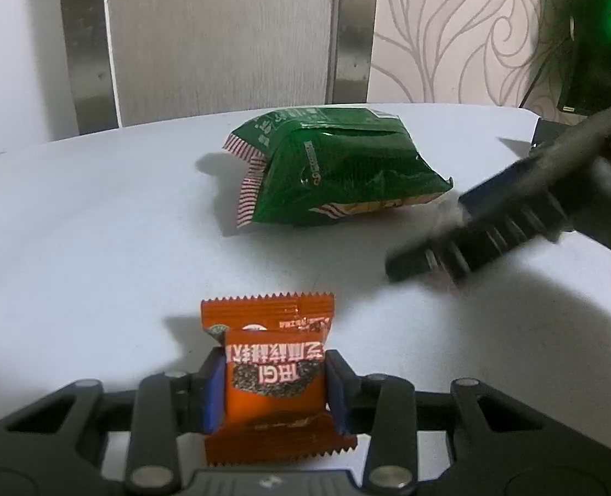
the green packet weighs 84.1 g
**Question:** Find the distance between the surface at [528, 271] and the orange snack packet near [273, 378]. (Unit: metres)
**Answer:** 0.195m

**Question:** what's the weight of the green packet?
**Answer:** 84.1 g

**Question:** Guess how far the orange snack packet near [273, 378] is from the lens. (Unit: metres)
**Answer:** 0.135m

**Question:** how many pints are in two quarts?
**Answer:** four pints

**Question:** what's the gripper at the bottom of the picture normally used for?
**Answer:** it's used for grabbing and holding things so they can be picked up or moved.

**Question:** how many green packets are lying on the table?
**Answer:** just one

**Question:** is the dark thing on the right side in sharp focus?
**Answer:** no, it looks blurry compared with the packets on the table.

